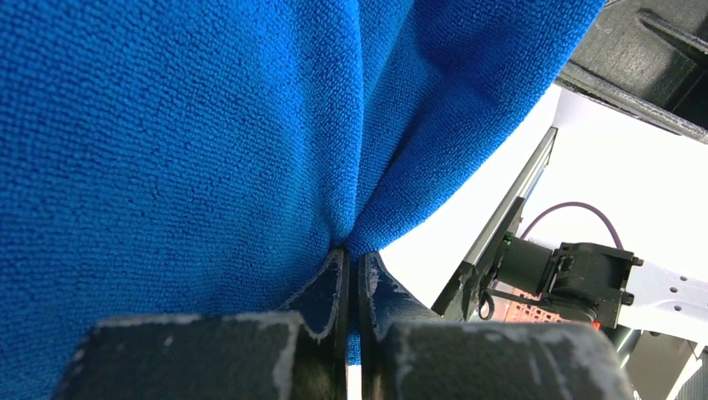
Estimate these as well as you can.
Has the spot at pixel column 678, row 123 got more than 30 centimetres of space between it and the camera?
No.
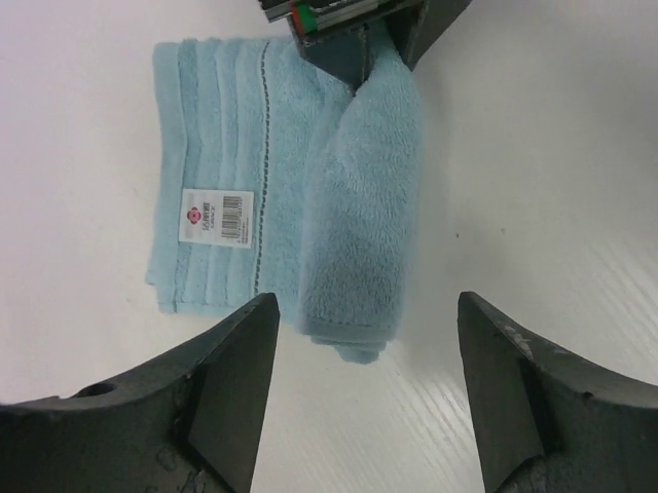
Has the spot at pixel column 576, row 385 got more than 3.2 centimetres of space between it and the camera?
Yes.
